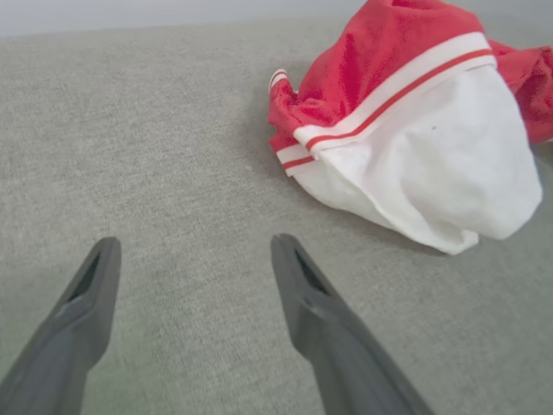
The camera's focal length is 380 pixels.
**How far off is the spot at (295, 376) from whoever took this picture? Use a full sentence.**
From the lens, the spot at (295, 376) is about 7.2in away.

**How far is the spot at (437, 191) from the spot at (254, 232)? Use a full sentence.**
The real-world distance between the spot at (437, 191) and the spot at (254, 232) is approximately 4.0in.

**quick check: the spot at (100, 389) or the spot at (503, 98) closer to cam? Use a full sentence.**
Comparing the spot at (100, 389) with the spot at (503, 98), the nearer to the camera is the spot at (100, 389).

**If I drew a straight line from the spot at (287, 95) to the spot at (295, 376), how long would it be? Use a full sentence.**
The distance separating the spot at (287, 95) and the spot at (295, 376) is roughly 6.3in.

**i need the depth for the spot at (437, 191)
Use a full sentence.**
The distance from the camera to the spot at (437, 191) comes out to 8.9in.

